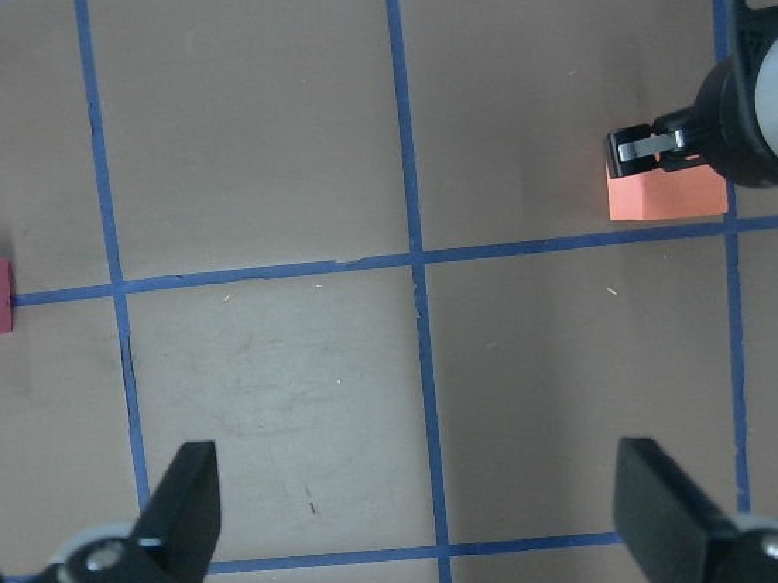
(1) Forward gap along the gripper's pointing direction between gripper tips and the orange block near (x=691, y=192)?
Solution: 12.0 in
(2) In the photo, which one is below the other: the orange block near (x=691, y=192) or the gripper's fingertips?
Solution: the gripper's fingertips
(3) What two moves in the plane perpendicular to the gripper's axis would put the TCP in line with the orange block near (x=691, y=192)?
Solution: 7.8 in right / 1.8 in up
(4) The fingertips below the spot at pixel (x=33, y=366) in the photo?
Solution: yes
